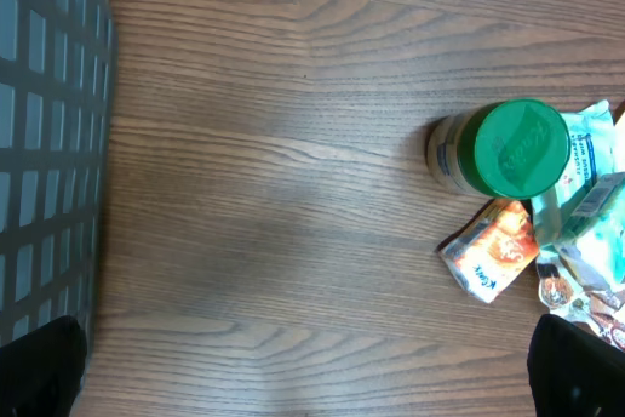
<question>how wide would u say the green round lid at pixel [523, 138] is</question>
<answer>Around 6 cm across.</answer>
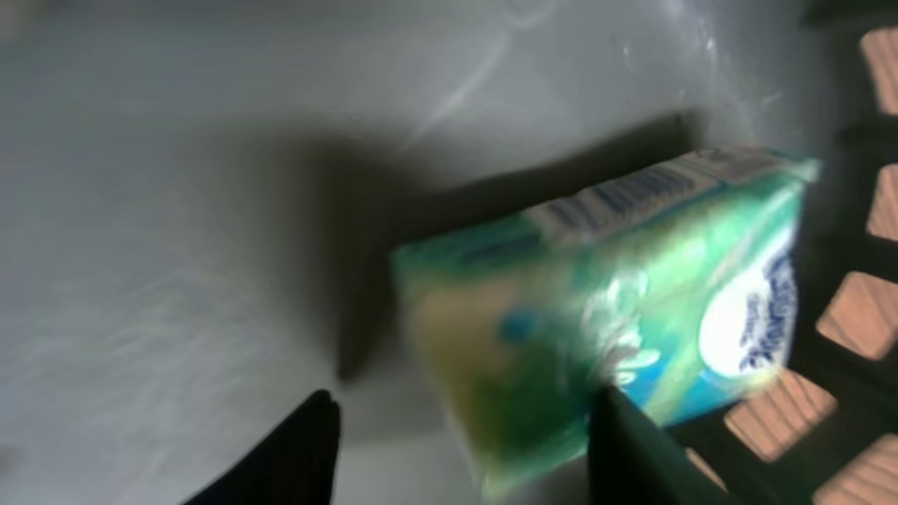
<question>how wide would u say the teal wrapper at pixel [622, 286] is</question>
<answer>Around 7 cm across.</answer>
